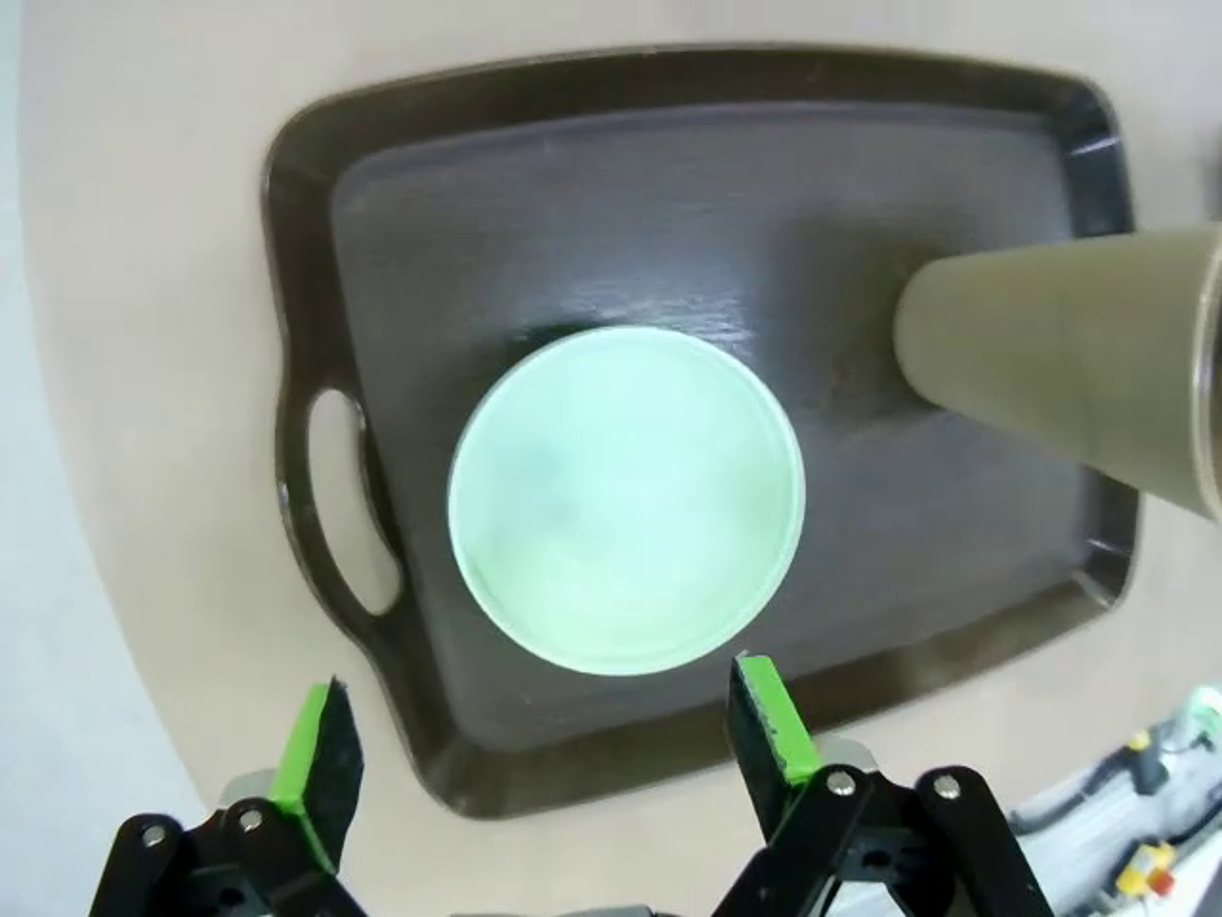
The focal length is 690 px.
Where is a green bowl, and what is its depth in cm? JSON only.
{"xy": [625, 497], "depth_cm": 26.2}
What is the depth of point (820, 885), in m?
0.075
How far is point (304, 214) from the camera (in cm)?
22.1
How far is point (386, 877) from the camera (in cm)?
30.5
